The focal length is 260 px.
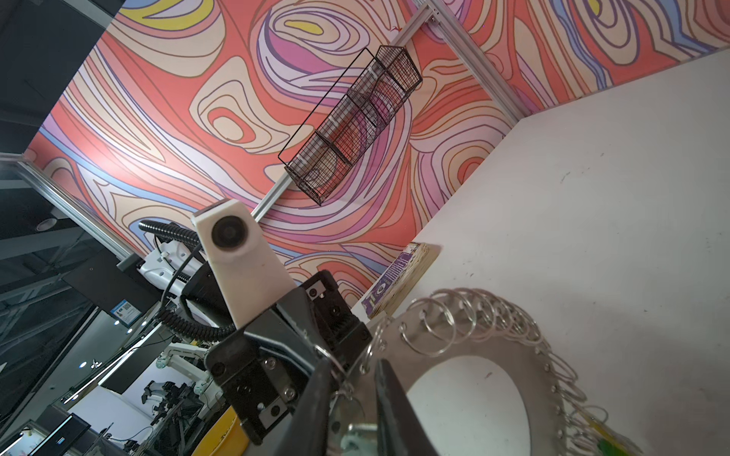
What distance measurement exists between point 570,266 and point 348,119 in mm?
553

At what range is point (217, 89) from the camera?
0.668m

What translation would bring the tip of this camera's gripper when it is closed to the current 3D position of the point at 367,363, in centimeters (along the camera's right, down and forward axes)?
(0.5, 0.0, 0.7)

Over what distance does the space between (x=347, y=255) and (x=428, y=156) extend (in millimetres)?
359

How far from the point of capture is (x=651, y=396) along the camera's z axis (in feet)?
0.594

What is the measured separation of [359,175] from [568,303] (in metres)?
0.552

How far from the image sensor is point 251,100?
2.221 ft

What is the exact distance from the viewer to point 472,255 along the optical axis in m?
0.458

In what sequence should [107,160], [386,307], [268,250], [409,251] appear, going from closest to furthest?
[268,250], [386,307], [409,251], [107,160]

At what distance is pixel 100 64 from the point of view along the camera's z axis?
25.13 inches

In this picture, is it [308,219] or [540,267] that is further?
[308,219]

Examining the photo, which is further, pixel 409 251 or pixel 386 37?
pixel 386 37

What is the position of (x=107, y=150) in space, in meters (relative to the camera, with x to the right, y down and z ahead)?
(-0.646, -0.190, 0.671)

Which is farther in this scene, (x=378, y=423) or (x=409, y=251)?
(x=409, y=251)

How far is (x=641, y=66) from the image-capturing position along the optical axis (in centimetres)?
44.6

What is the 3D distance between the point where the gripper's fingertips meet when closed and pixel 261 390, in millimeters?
116

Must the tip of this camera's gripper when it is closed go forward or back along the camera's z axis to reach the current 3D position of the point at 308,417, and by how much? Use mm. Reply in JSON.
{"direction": "back", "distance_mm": 32}

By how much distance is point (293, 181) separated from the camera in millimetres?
719

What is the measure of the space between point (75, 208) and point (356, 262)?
76.9cm

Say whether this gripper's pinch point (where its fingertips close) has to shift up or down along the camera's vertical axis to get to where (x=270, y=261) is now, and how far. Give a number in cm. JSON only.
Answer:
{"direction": "up", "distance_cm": 2.7}

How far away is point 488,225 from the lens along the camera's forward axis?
1.563ft

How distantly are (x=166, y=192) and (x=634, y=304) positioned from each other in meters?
0.906

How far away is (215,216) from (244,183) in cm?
58.6

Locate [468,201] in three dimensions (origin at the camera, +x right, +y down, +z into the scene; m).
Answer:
(0.278, -0.059, 0.610)

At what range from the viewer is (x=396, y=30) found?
67.8 centimetres

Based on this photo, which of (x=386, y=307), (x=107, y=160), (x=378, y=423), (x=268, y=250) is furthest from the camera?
(x=107, y=160)

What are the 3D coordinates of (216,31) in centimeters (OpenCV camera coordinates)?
(-34.5, -46.4, 64.7)
